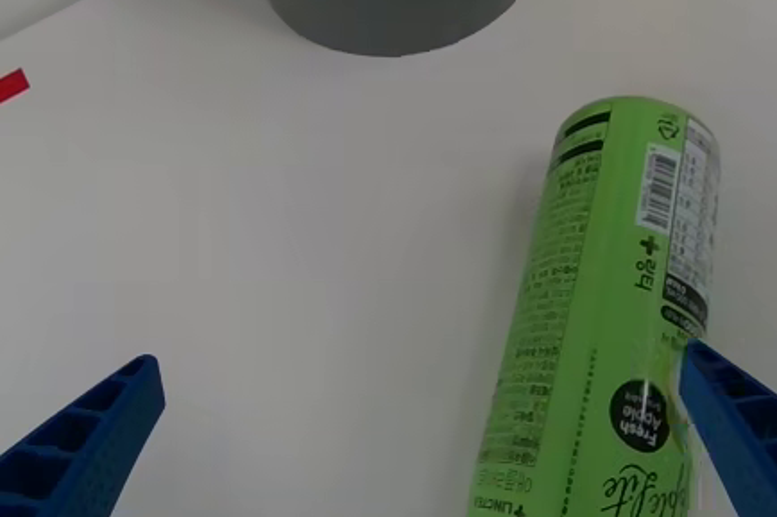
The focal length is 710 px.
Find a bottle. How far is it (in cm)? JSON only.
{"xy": [582, 478], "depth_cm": 18.8}
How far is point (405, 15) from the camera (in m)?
0.339
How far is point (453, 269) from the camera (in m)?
0.294
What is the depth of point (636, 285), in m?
0.218
